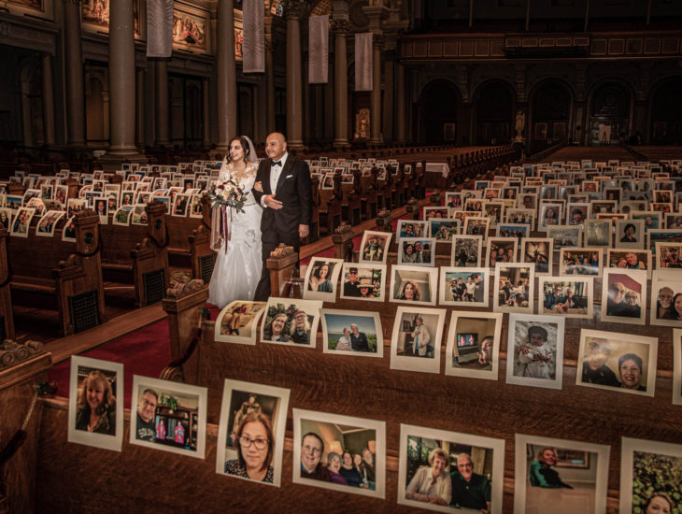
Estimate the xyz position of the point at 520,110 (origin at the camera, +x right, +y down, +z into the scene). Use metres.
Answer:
(10.43, -8.48, 36.88)

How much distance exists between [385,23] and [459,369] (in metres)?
33.8

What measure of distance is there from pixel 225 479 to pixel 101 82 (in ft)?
81.0

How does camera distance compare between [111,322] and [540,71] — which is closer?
[111,322]

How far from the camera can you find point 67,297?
20.0ft

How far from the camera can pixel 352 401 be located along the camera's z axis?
11.0 ft

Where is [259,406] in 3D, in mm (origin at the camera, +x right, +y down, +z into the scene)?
(-285, 523, 2219)

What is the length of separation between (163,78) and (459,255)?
75.8 feet

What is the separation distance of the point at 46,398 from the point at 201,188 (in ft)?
26.3

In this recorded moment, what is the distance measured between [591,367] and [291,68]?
69.1 feet

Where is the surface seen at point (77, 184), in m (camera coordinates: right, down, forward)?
(-4.47, -1.23, 10.77)

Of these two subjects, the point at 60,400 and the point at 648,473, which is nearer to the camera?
the point at 648,473

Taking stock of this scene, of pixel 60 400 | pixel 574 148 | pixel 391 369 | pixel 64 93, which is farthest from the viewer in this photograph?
pixel 574 148

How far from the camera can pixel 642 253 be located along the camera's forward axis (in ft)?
14.6

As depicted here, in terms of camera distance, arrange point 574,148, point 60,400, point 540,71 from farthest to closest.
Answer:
point 540,71 → point 574,148 → point 60,400

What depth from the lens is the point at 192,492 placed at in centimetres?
246

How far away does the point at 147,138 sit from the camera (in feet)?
85.6

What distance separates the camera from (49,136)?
830 inches

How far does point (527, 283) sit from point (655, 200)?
486cm

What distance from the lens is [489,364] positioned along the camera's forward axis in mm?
2881

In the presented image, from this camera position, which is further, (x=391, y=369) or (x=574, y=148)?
(x=574, y=148)

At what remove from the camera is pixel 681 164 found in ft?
49.4

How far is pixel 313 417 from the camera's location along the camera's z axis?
6.98 feet
